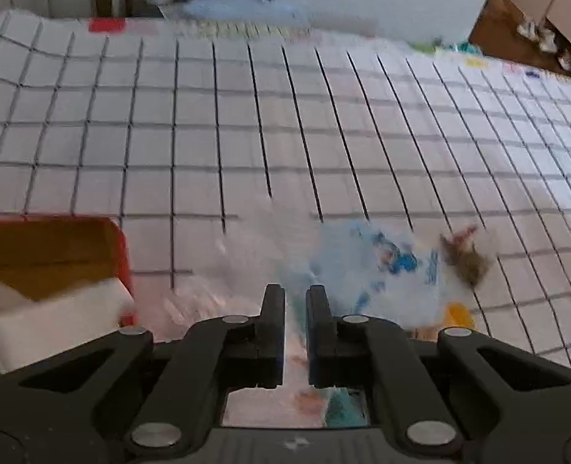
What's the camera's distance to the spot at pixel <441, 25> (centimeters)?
131.7 cm
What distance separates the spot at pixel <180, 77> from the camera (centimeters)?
42.7 cm
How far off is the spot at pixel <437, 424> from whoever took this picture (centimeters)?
6.4 cm
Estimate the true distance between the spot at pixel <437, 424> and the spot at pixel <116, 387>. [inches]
2.1 in
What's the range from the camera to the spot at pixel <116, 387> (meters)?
0.075 m
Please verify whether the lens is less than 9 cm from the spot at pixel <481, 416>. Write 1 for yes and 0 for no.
1
